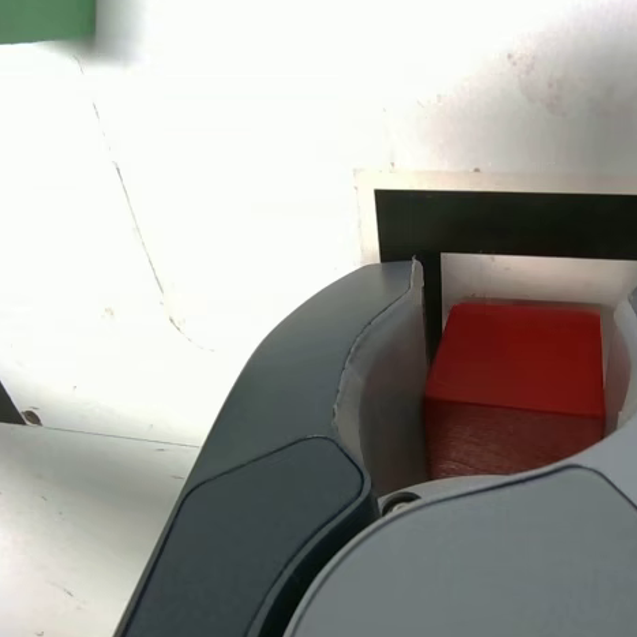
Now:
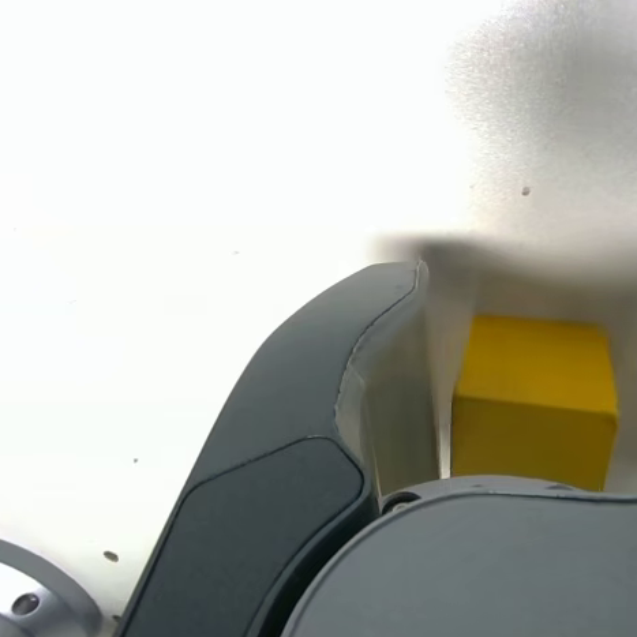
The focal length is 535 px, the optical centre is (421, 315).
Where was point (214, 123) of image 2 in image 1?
out of view
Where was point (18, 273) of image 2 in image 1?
out of view
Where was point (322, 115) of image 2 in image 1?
out of view
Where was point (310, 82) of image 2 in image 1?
out of view
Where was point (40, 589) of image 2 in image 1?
out of view
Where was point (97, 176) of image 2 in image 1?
out of view
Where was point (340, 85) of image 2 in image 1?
out of view
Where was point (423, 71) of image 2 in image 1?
out of view
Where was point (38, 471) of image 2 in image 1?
out of view
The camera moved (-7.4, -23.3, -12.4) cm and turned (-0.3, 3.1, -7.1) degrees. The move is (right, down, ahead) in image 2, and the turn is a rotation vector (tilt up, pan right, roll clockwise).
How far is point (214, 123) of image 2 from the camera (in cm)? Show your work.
Same point in image 1: out of view, so can't triangulate
Depth by eye ≈ 15.1 cm
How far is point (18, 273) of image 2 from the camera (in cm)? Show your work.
Same point in image 1: out of view, so can't triangulate
Depth by eye ≈ 19.5 cm
